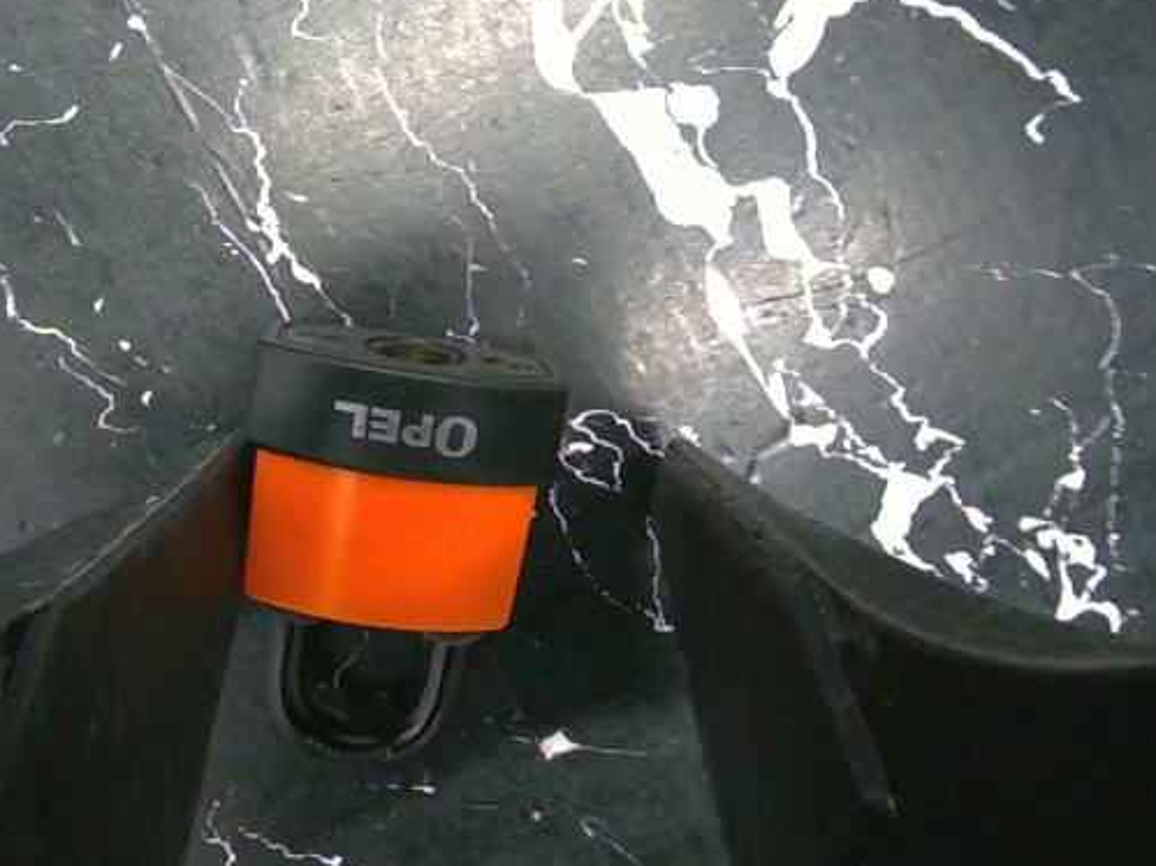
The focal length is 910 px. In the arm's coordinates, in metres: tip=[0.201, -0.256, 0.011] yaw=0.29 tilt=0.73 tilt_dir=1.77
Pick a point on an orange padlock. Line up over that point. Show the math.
Orange padlock: pixel (394, 533)
Spot straight below the gripper: (451, 457)
Error right in the picture ≈ -0.009 m
Error up in the picture ≈ -0.005 m
Picture right, in the arm's axes = (cos(yaw), sin(yaw)) = (cos(0.29), sin(0.29)) = (0.958, 0.286)
Picture up, in the arm's axes = (-sin(yaw), cos(yaw)) = (-0.286, 0.958)
Move = error right × picture right + error up × picture up = -0.009 × (0.958, 0.286) + (-0.005) × (-0.286, 0.958) = (-0.007, -0.007) m
Goal = tip + move = (0.201, -0.256) + (-0.007, -0.007) = (0.194, -0.263) m
Distance to move = √((-0.007)² + (-0.007)²) = 0.010 m
Lined up before moving (within 0.02 m)? 0.010 < 0.02, so yes
